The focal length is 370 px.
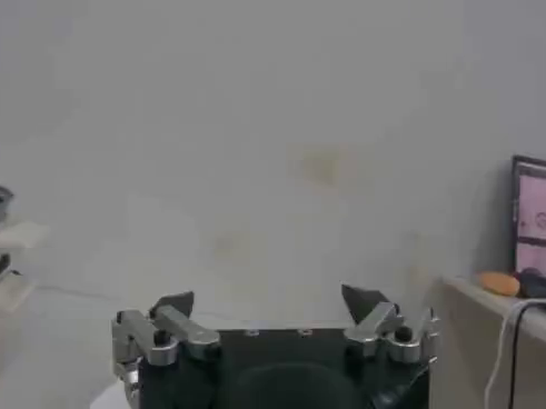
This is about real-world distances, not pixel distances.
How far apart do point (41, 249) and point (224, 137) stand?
0.39m

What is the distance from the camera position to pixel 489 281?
646 millimetres

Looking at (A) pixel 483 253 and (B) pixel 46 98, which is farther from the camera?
(A) pixel 483 253

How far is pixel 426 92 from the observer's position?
0.67 metres

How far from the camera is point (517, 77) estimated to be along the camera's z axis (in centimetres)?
68.3

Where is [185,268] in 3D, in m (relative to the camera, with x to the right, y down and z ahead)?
(-0.163, 0.118, 0.670)

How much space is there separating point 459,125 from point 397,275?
29.8cm

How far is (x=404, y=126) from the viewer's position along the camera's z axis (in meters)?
0.67

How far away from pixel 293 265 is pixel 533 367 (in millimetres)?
378

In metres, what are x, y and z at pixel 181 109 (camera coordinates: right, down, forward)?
(-0.158, -0.164, 0.632)

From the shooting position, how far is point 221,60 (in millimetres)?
628

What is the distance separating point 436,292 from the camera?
2.386ft

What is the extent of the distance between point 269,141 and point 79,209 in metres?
0.36

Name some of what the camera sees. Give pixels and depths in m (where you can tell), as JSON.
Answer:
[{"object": "side table", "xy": [534, 323], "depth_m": 0.502}, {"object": "plain pale wall", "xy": [250, 133], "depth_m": 0.648}, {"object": "cream side handle", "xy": [20, 233], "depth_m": 0.337}, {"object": "trailing white cable", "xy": [502, 346]}]

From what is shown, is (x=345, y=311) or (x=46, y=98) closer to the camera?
(x=46, y=98)

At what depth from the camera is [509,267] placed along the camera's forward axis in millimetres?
695

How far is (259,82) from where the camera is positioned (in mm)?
638

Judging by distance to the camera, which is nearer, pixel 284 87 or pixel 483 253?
pixel 284 87
